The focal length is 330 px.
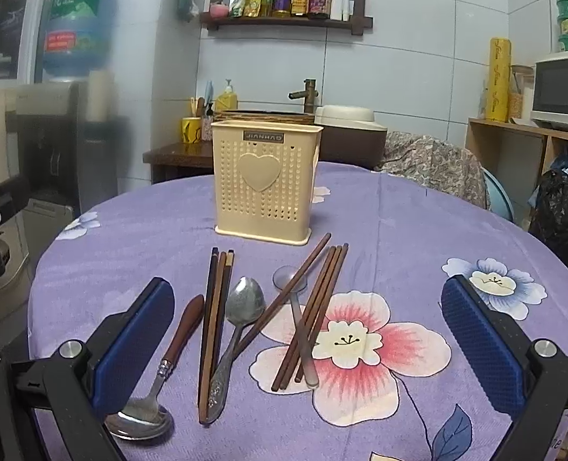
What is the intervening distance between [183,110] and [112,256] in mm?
1126

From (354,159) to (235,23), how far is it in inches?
34.13

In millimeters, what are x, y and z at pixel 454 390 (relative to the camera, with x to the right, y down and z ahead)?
(123, 125, 205)

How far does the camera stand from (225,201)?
0.45m

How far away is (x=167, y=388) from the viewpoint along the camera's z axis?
0.21m

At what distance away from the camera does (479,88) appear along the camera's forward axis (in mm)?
1211

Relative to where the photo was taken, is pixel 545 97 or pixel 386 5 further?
pixel 386 5

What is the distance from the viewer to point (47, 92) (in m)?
0.81

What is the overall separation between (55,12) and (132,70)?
390 mm

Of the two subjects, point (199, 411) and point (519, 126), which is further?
point (519, 126)

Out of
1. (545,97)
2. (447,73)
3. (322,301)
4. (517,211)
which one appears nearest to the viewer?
(322,301)

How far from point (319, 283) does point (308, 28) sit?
4.217ft

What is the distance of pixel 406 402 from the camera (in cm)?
20.2

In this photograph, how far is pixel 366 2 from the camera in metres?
1.16

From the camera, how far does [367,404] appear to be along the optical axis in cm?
20.3

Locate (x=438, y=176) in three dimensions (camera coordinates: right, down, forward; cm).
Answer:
(47.9, -15.8, 94.0)

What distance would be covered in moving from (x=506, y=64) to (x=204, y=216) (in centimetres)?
126.5

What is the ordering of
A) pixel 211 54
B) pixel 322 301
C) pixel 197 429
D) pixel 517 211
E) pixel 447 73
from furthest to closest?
pixel 211 54 > pixel 447 73 > pixel 517 211 > pixel 322 301 > pixel 197 429

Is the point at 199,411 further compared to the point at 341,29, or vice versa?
the point at 341,29

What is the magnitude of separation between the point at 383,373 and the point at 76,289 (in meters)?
0.30

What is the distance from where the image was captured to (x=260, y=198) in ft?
1.41

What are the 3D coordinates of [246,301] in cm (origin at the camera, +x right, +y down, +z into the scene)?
(-3.3, 6.4, 29.1)

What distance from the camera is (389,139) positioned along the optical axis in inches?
43.32
